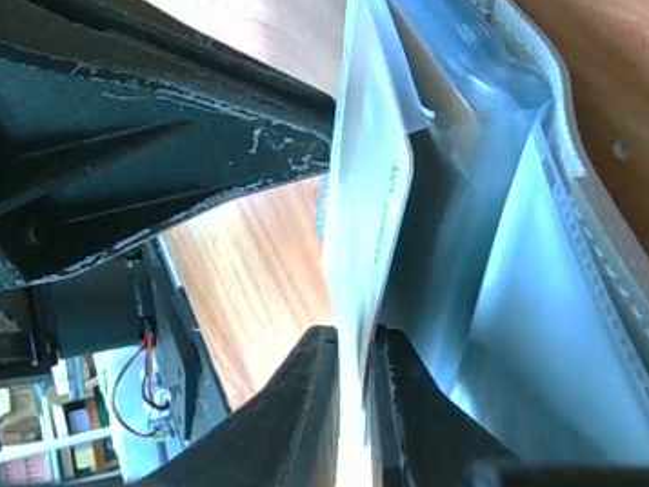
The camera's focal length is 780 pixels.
What depth would a depth sensor at the camera report for point <500, 55>, in m?
Answer:
0.119 metres.
What depth would a depth sensor at the camera report for point <448, 420>, in m?
Answer:
0.094 metres.
What depth would a depth sensor at the camera report for point <39, 2>, in m?
Answer:
0.160 metres.
What depth would a depth sensor at the camera report for point <460, 222>, in m?
Answer:
0.123 metres.
What depth would a depth sensor at the camera report for point <397, 320>, in m?
Answer:
0.140 metres.
What depth would a depth sensor at the camera report for point <171, 184>, in m?
Answer:
0.182 metres.
